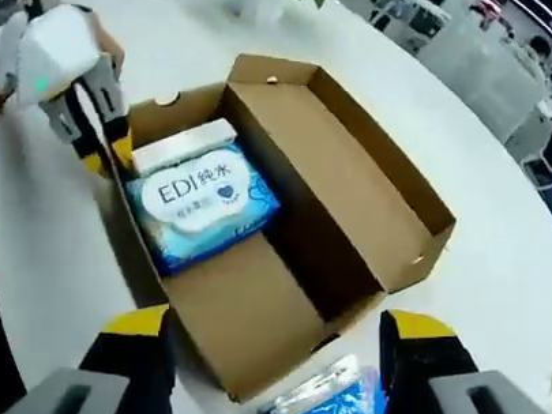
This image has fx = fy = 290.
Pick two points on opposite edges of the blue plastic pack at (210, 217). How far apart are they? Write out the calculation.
Actual span ≈ 9.4 cm
Edge pixels: (186, 161), (224, 248)
Apparent span = sqrt((224 - 186)^2 + (248 - 161)^2) = 95 px
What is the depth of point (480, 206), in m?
0.47
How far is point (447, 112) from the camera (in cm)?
66.7
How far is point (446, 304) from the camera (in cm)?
32.7
